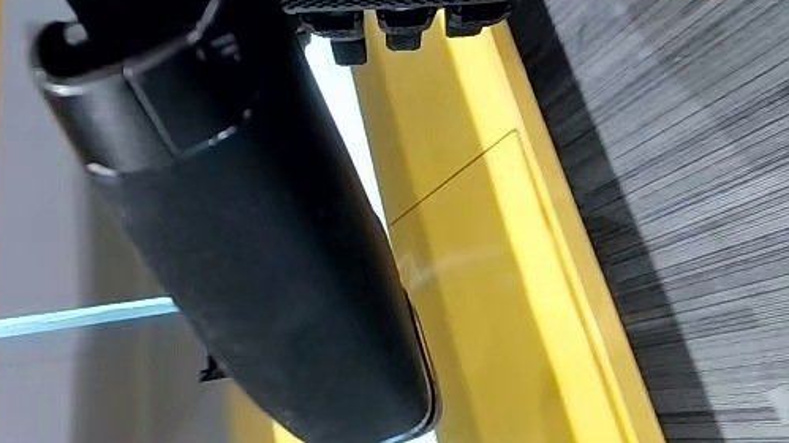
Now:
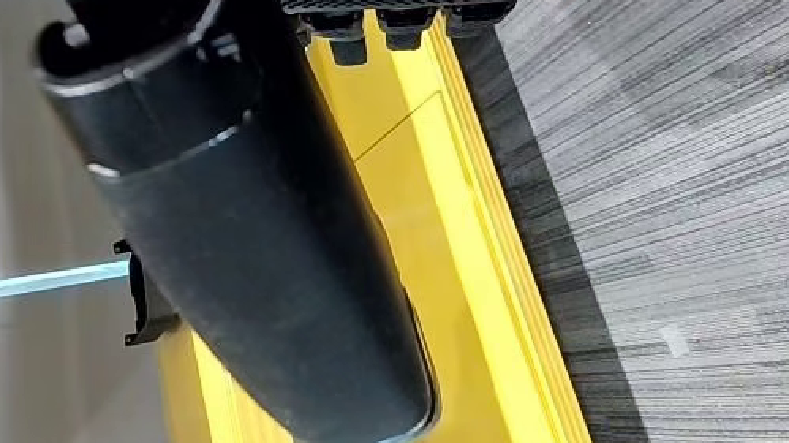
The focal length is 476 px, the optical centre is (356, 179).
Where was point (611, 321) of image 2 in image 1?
[709, 381]
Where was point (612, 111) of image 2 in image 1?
[706, 151]
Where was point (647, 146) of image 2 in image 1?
[748, 189]
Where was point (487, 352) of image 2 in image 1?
[571, 408]
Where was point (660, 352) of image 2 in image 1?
[766, 417]
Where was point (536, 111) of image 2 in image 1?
[619, 150]
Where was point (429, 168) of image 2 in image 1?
[503, 208]
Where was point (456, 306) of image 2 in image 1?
[533, 355]
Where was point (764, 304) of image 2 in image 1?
out of view
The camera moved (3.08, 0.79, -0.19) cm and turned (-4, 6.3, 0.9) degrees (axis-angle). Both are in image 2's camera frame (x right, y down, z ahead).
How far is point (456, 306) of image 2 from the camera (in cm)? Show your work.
Same point in image 1: (533, 355)
Lens distortion: small
Without the rotation = (533, 355) rotated by (4, -6.3, -0.9) degrees = (475, 311)
Shift in x = 475 - 456 = 19 px
Pixels from centre = 475 - 356 = 119 px
Depth = (focal length * move right - pixels from centre * move ahead) / shift = (476 * 3.08 - 119 * (-0.19)) / 19 = (1466.08 - (-22.61)) / 19 = 1488.69 / 19 = 78.4 cm
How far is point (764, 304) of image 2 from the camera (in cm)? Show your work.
Same point in image 1: out of view, so can't triangulate
Depth by eye: about 59.1 cm
